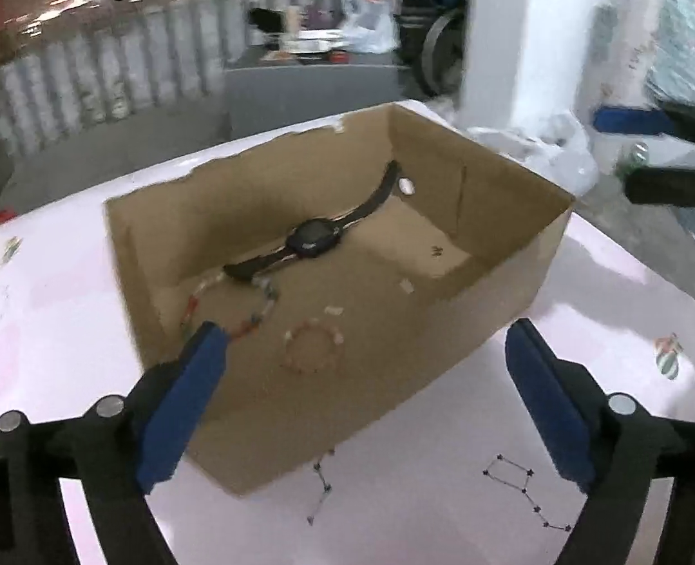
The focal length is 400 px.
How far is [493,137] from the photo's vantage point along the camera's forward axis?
130.6cm

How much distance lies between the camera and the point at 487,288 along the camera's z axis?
0.229 metres

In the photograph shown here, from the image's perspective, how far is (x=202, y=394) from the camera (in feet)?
0.321

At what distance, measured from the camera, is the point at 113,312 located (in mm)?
338

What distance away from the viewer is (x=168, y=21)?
5.294 ft

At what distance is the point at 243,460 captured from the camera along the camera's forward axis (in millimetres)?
195

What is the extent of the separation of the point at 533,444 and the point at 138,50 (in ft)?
7.528

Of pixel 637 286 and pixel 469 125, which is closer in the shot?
pixel 637 286

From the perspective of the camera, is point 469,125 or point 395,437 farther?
point 469,125

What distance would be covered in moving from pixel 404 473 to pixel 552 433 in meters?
0.188

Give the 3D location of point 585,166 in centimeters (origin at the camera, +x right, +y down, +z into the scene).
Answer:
(85.3, -39.0, 119.1)

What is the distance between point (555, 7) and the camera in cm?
102.0

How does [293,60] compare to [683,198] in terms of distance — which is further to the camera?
[293,60]

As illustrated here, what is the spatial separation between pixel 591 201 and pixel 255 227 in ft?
4.372

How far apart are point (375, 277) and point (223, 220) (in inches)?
5.94

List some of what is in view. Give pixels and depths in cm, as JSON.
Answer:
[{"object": "pale pink desk", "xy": [429, 553], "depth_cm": 20.1}, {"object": "open cardboard box", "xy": [494, 302], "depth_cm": 25.6}]

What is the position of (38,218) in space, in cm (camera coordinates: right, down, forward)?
(-45.4, -7.1, 44.4)

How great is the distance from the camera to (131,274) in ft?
0.848
